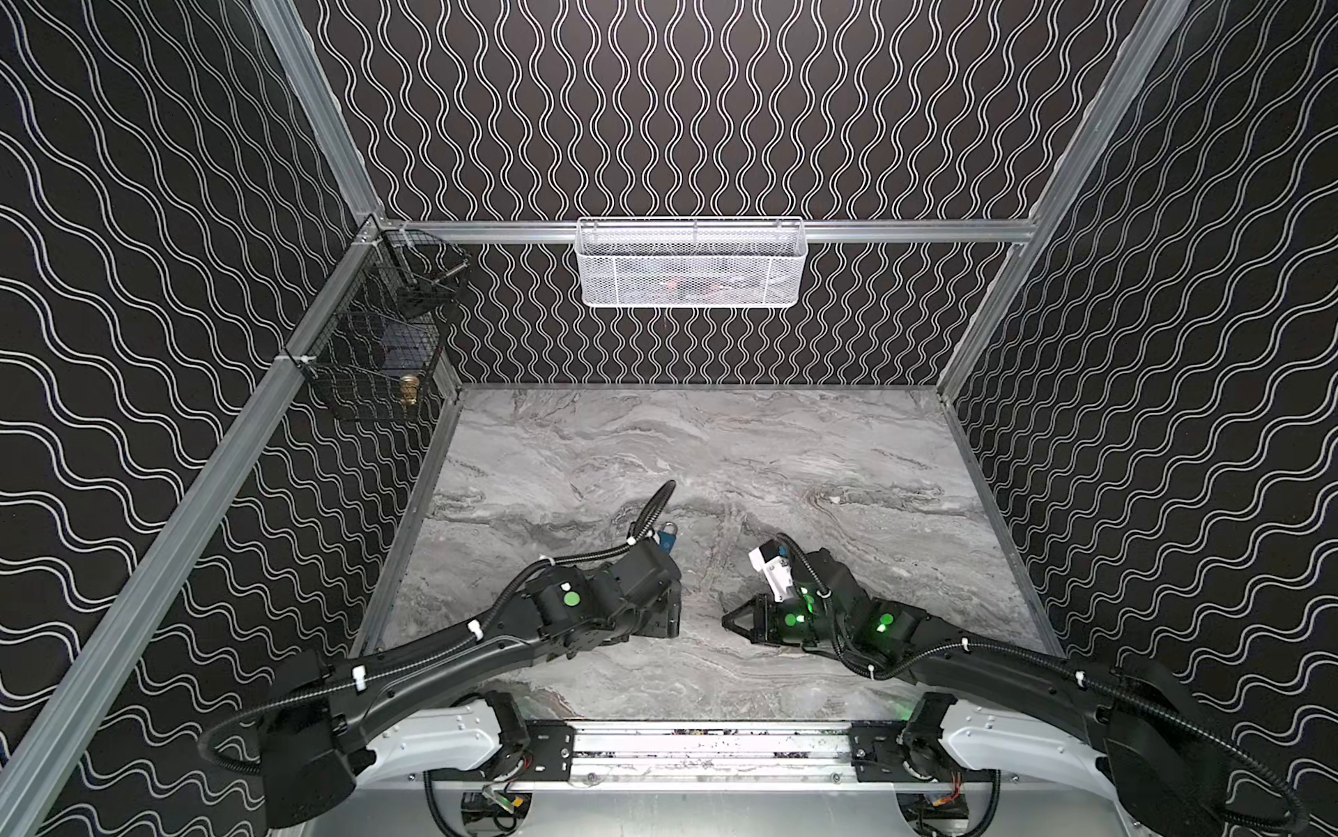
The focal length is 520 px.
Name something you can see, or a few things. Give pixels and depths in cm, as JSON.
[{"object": "brass padlock in basket", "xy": [409, 383], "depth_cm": 82.3}, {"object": "aluminium back horizontal rail", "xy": [1016, 229], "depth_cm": 93.6}]
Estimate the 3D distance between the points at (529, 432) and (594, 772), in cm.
66.1
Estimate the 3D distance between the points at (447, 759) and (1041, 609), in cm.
99.6
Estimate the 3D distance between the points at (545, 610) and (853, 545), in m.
0.65
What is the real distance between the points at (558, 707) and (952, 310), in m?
1.07
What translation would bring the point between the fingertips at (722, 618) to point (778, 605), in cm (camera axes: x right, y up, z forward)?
7.0, 4.1, -7.0
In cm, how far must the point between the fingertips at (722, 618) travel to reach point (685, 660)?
12.0
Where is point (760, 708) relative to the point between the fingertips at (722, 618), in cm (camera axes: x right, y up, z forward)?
6.0, -14.2, 1.2
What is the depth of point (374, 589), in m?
0.97
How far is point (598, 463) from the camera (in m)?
1.09
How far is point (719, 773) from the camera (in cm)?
74.8
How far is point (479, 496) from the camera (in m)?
1.04
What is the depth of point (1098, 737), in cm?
44.9
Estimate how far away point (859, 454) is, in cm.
111.1
